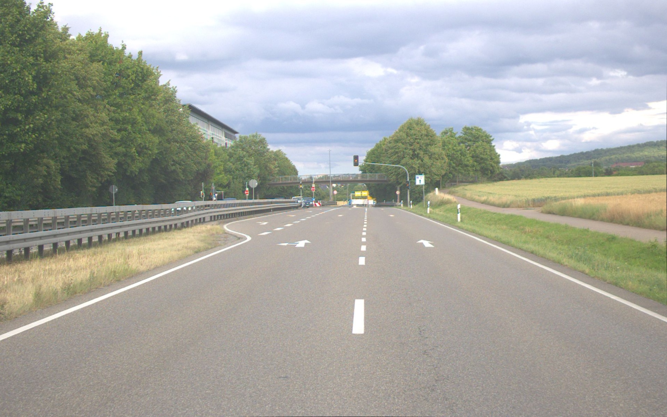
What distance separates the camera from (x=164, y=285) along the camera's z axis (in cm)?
1887

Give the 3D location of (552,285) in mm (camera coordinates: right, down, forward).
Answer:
(3557, 1292, 19102)

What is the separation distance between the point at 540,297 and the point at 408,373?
7.43m

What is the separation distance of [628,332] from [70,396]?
6626mm

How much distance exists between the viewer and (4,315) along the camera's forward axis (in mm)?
13356

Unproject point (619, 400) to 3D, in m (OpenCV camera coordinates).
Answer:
(2.10, 1.42, 8.68)

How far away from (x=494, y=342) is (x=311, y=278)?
8779mm

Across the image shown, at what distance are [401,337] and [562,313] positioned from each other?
3230mm

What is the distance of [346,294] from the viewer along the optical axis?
17.4 m

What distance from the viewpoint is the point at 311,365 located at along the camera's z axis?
10.4m

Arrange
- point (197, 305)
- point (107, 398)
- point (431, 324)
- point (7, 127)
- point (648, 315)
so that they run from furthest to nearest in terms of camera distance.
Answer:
1. point (7, 127)
2. point (197, 305)
3. point (648, 315)
4. point (431, 324)
5. point (107, 398)

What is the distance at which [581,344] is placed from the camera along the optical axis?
11866 millimetres

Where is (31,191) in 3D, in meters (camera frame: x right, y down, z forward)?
(-16.35, -0.69, 64.90)

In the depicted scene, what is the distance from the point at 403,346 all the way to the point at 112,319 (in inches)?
159

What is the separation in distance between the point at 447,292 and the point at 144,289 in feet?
15.2

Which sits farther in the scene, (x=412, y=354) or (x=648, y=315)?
(x=648, y=315)

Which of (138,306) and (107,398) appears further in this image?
(138,306)

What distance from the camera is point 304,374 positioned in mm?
9861

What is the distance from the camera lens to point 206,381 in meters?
9.52

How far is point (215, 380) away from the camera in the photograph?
9.50m

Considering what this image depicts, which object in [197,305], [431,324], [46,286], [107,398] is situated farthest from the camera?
[46,286]

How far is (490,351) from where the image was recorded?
1126 cm

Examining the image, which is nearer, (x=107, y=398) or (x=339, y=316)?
(x=107, y=398)
